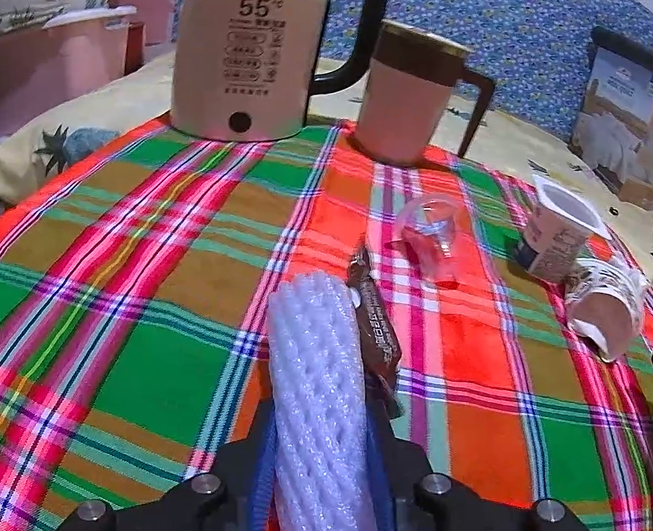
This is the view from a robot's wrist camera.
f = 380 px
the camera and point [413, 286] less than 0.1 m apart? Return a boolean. False
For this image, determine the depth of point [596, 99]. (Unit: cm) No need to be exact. 111 cm
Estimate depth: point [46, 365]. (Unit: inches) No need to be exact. 5 in
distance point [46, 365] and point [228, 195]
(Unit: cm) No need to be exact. 16 cm
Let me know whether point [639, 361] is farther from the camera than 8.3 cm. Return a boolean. True
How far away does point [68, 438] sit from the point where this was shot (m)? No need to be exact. 0.10 m
